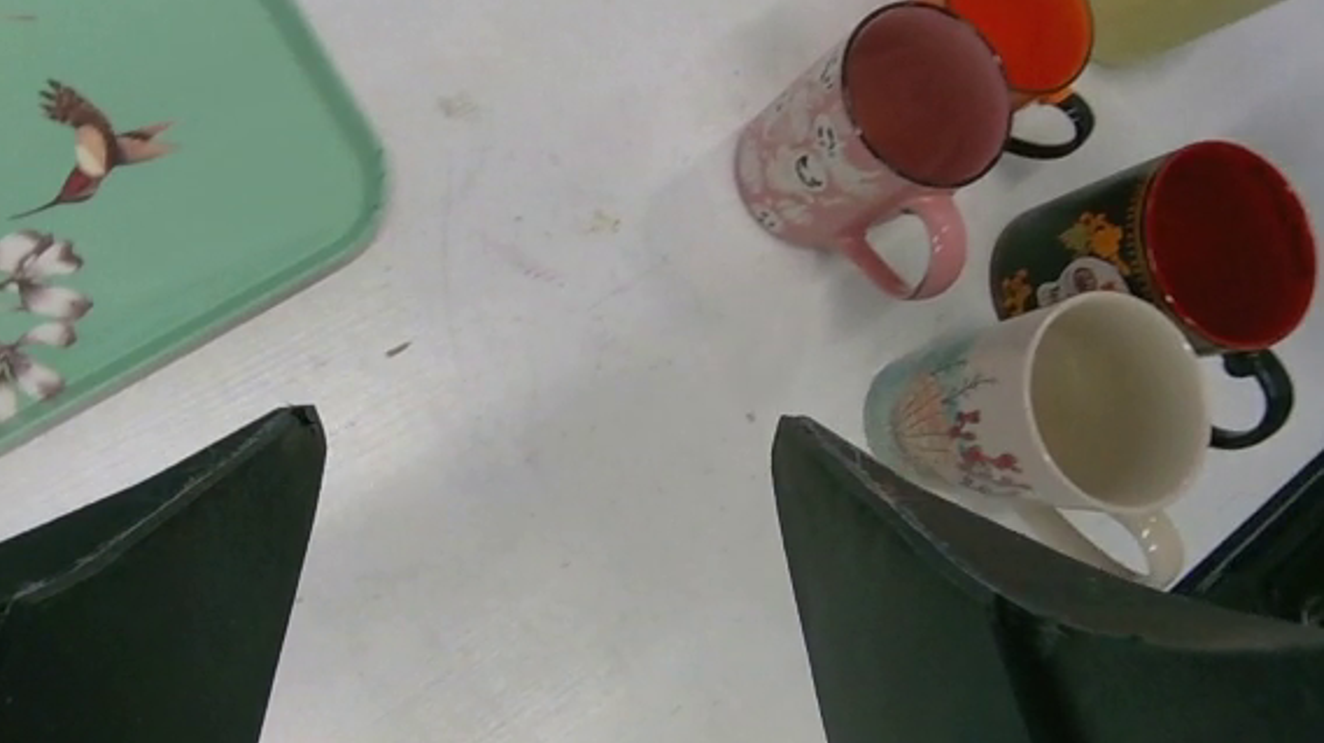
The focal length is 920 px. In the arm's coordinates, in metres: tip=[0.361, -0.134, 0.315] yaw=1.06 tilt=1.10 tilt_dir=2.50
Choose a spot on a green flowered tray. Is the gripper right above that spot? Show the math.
Green flowered tray: at (103, 147)
Spot straight below the gripper: (417, 485)
Offset right in the picture ≈ -0.152 m
Offset up in the picture ≈ 0.151 m
Picture right, in the arm's axes = (cos(yaw), sin(yaw)) = (cos(1.06), sin(1.06)) = (0.489, 0.872)
Picture up, in the arm's axes = (-sin(yaw), cos(yaw)) = (-0.872, 0.489)
Move = offset right × picture right + offset up × picture up = -0.152 × (0.489, 0.872) + 0.151 × (-0.872, 0.489) = (-0.206, -0.059) m
Goal = tip + move = (0.361, -0.134) + (-0.206, -0.059) = (0.155, -0.193) m
Distance to move = √((-0.206)² + (-0.059)²) = 0.214 m
Lined up (within 0.02 m)? 0.214 ≥ 0.02, so no
